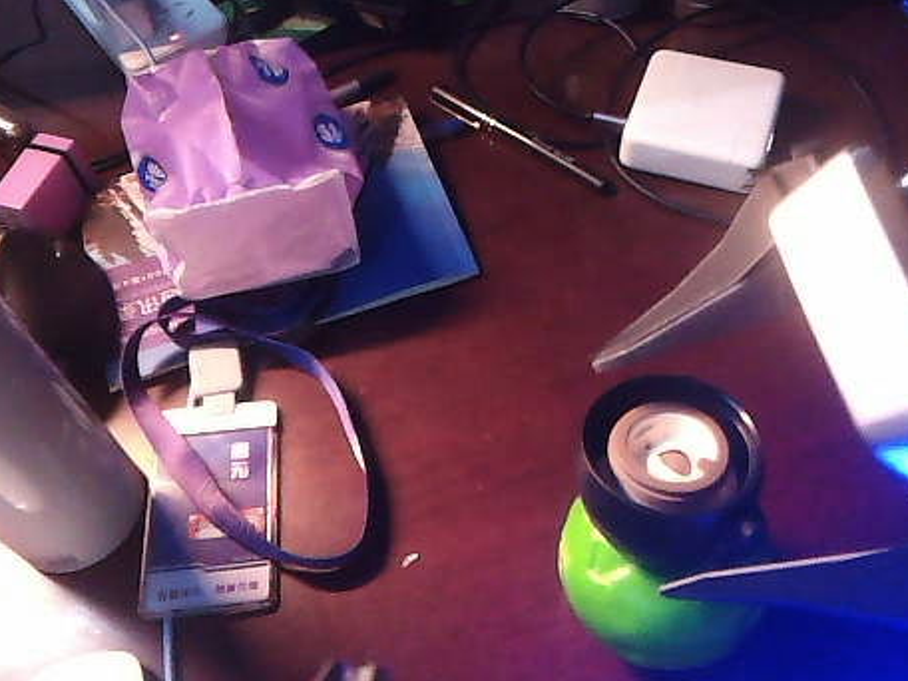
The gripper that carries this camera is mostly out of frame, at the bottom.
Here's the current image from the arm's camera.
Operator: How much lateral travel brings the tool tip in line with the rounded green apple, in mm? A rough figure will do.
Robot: 78 millimeters right.
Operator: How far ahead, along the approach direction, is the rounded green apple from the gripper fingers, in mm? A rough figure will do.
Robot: 175 millimeters.
